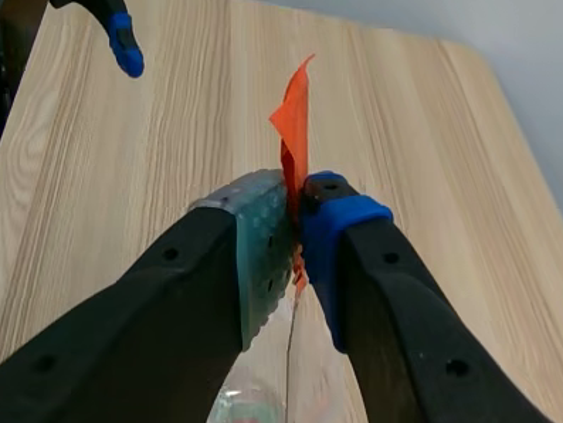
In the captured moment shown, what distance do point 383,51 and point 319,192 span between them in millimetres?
683

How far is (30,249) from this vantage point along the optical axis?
1.506 ft

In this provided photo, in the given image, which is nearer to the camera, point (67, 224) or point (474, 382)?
point (474, 382)

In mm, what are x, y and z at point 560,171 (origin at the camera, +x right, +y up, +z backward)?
(456, 65, -856)

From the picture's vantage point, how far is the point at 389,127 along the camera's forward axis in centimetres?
65.5

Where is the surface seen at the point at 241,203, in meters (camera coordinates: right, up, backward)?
(-0.007, 0.002, -0.110)

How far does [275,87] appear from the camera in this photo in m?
0.648

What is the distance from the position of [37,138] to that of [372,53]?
43.1 centimetres

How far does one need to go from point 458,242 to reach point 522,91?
381mm

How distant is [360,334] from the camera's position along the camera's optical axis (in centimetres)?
9.3

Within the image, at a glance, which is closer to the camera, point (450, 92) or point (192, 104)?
point (192, 104)

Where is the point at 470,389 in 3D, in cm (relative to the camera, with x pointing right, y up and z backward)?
(2.1, -2.0, -6.1)

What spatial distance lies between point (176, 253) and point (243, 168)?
0.469m

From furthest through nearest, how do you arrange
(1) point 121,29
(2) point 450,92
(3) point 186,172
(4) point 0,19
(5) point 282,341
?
(4) point 0,19 → (2) point 450,92 → (3) point 186,172 → (5) point 282,341 → (1) point 121,29

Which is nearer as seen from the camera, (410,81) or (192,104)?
(192,104)

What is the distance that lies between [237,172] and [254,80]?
14.6 cm

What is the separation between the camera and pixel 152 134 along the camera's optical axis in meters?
0.560

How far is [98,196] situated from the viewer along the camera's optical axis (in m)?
0.502

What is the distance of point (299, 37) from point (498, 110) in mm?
290

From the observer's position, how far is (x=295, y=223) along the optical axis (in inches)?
5.12

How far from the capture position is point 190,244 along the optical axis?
9.5 cm

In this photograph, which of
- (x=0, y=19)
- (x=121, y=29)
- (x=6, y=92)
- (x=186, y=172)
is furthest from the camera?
(x=6, y=92)

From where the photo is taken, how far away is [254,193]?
115 millimetres
